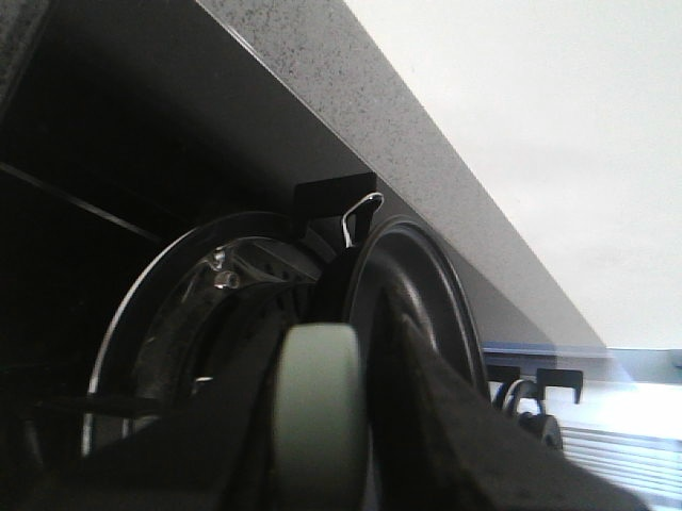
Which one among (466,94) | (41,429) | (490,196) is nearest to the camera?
(41,429)

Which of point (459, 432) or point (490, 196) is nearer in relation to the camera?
point (459, 432)

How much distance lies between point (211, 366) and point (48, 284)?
0.066 meters

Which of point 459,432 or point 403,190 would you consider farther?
point 403,190

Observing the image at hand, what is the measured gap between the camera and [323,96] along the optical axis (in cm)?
34.5

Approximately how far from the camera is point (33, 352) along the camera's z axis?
18.0 cm

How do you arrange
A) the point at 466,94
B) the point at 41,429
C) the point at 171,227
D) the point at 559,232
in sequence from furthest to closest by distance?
the point at 559,232 → the point at 466,94 → the point at 171,227 → the point at 41,429

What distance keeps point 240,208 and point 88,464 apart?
0.213 meters

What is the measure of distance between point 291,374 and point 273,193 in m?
0.205

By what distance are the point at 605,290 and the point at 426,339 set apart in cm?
66.4

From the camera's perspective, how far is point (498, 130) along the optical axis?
478 millimetres

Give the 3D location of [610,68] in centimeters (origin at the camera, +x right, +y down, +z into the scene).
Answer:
(19.4, -11.8, 38.1)

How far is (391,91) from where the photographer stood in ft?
1.392

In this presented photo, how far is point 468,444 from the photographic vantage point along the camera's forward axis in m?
0.069

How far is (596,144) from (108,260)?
42.2cm

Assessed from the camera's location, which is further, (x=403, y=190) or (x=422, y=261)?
(x=403, y=190)

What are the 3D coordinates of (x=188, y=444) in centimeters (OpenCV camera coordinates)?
(-1.9, 2.6, 6.5)

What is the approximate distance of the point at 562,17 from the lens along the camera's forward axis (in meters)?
0.346

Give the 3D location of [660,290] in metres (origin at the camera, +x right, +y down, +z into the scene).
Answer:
(0.473, 0.087, 0.783)

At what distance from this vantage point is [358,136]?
0.376m

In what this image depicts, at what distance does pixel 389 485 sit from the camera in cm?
9.4

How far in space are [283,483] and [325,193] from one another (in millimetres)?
190

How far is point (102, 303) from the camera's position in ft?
0.662
